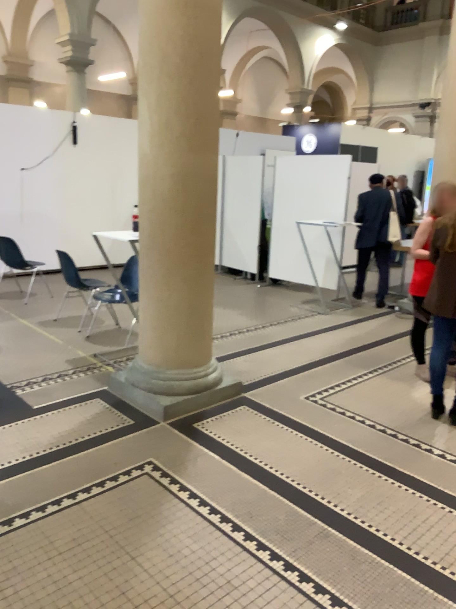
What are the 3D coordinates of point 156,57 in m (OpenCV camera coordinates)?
(-0.43, -1.47, 3.07)

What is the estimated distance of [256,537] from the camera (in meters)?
2.30

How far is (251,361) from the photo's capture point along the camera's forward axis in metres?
4.45

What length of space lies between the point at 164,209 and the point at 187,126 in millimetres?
533

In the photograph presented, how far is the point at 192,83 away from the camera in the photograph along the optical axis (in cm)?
312

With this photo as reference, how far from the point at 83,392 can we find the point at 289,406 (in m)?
1.50

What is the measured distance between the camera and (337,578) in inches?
82.5

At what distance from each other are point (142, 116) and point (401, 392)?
2.76 metres

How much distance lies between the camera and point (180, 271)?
339 cm

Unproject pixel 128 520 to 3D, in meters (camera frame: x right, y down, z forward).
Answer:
(-0.47, 1.02, 2.38)

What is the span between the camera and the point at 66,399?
3600 mm

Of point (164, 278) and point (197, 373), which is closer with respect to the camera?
point (164, 278)

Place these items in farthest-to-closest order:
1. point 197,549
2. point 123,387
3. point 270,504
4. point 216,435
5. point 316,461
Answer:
point 123,387
point 216,435
point 316,461
point 270,504
point 197,549

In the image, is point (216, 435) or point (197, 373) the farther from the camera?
point (197, 373)

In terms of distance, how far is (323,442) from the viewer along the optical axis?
3.18 m

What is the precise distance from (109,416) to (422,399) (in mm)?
2322

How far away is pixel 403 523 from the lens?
2.45 metres

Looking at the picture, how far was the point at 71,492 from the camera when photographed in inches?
101

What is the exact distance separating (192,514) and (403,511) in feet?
3.45

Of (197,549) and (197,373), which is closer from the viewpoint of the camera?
(197,549)

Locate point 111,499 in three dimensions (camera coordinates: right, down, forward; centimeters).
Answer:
(-58, 98, 253)

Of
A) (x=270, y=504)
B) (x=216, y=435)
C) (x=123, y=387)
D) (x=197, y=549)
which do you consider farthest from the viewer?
(x=123, y=387)

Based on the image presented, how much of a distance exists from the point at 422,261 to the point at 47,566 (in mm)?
3212
